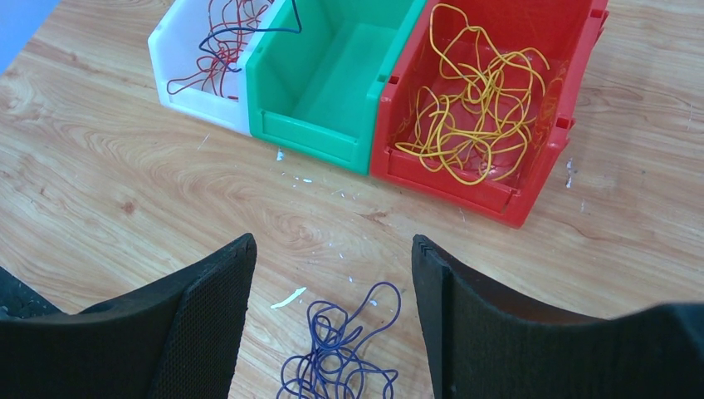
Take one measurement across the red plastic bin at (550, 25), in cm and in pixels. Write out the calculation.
True size ~ 12.1 cm
Edge pixels: (401, 56), (573, 118)
Size in the image = sqrt((573 - 401)**2 + (118 - 56)**2) = 183 px
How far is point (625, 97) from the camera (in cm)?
29.3
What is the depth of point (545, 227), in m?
0.273
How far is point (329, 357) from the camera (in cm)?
27.5
